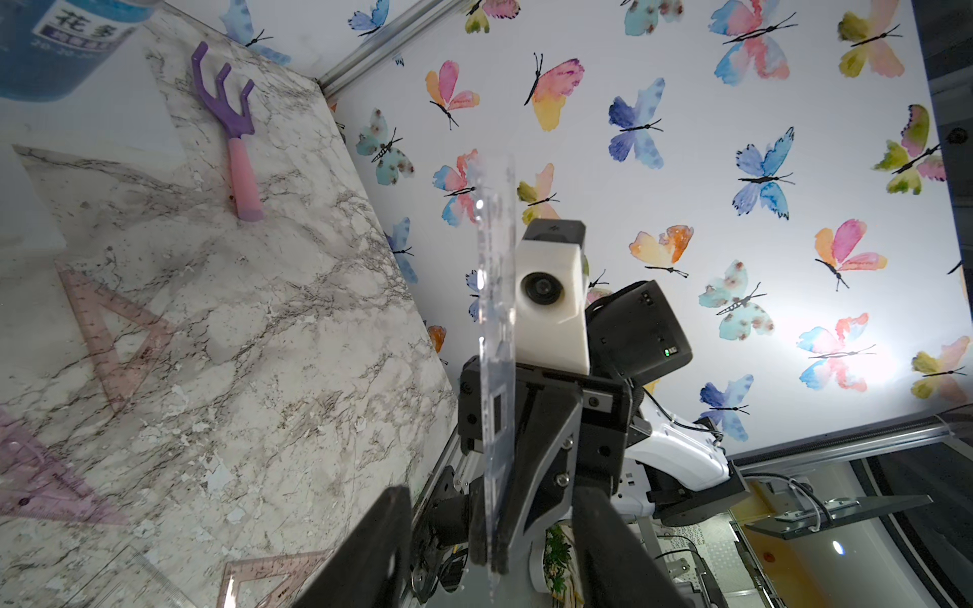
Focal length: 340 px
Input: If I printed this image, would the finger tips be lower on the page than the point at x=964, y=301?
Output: yes
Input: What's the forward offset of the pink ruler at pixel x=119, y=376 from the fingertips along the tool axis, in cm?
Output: ~15.7 centimetres
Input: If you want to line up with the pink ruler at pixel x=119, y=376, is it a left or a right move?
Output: left
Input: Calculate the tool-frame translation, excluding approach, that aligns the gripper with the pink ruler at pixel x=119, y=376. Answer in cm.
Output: left 29.5 centimetres, then down 7.8 centimetres
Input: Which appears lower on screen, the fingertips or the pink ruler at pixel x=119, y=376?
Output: the fingertips
